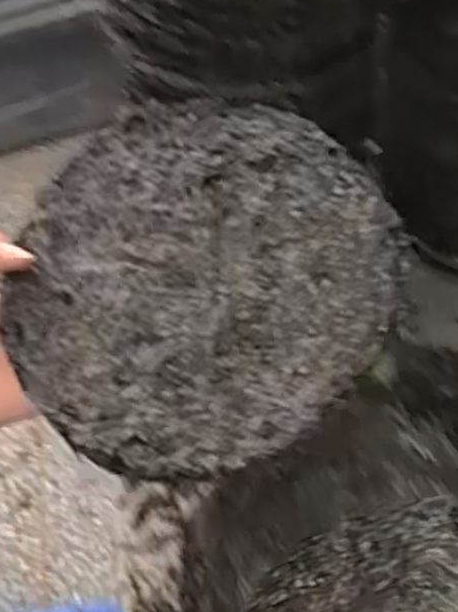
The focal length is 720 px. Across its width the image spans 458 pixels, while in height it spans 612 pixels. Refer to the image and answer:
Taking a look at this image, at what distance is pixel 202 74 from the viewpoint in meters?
0.515

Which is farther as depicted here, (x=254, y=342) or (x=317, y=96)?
(x=317, y=96)

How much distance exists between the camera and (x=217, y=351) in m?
0.345

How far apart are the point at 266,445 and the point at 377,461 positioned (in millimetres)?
220

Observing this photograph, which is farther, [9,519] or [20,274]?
[9,519]

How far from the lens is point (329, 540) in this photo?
353 millimetres

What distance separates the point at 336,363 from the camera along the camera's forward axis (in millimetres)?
326

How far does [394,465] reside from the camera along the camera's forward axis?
20.06 inches

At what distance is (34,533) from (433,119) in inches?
44.66

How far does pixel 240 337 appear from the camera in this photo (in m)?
0.345

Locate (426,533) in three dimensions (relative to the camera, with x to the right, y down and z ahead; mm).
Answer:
(97, 113, 338)

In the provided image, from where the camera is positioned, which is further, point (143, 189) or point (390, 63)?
point (390, 63)

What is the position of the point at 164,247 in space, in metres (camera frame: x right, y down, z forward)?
(-0.032, -0.029, 0.374)

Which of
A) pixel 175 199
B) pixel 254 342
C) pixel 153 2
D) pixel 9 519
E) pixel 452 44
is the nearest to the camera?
pixel 254 342

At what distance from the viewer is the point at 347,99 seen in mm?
553

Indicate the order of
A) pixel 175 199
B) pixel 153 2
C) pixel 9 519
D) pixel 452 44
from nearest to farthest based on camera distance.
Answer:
1. pixel 175 199
2. pixel 153 2
3. pixel 452 44
4. pixel 9 519

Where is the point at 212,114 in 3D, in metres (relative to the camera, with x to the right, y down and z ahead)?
(-0.008, -0.103, 0.403)

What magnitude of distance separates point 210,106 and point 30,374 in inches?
6.76

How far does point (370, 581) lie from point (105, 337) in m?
0.176

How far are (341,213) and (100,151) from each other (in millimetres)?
141

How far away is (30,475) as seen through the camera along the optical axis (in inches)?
58.19

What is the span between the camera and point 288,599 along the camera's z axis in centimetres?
34.1

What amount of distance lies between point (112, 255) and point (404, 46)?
32.0 centimetres
